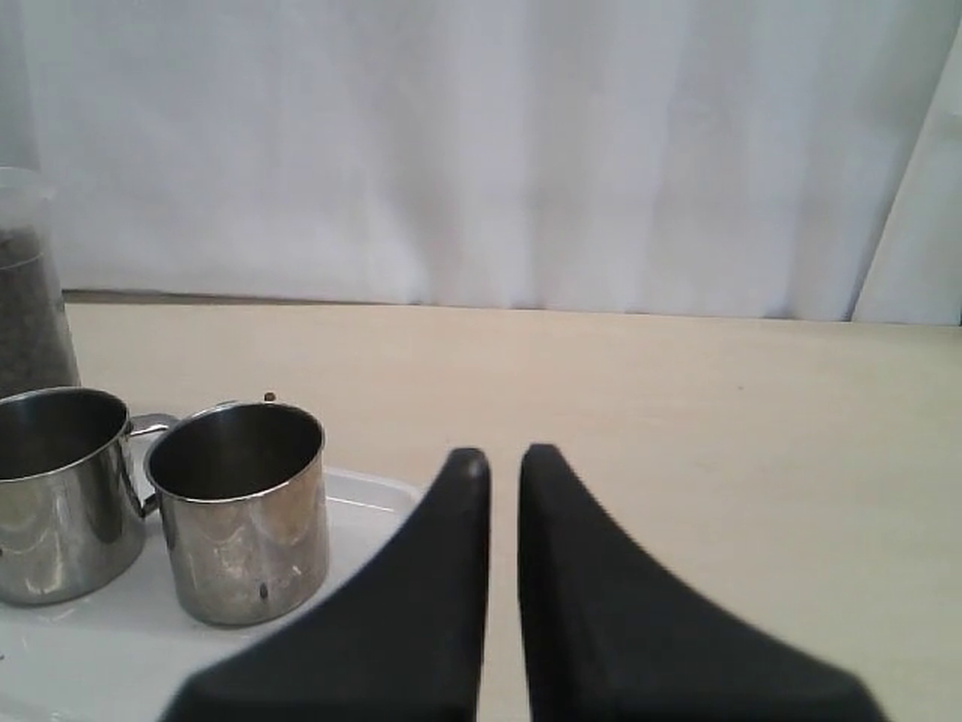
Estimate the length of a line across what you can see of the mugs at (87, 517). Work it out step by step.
Actual size ≈ 10.5 cm
Endpoints: (87, 390), (87, 593)
Size in pixels = 593 − 390 = 203 px
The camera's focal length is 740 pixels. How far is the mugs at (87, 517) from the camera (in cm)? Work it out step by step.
Depth = focal length × actual size ÷ size in pixels = 740 × 10.5 ÷ 203 = 38.3 cm
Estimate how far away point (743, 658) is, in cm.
6.0
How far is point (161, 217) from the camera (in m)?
0.697
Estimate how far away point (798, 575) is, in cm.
40.6
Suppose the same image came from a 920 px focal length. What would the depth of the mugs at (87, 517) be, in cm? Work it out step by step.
Depth = focal length × actual size ÷ size in pixels = 920 × 10.5 ÷ 203 = 47.6 cm
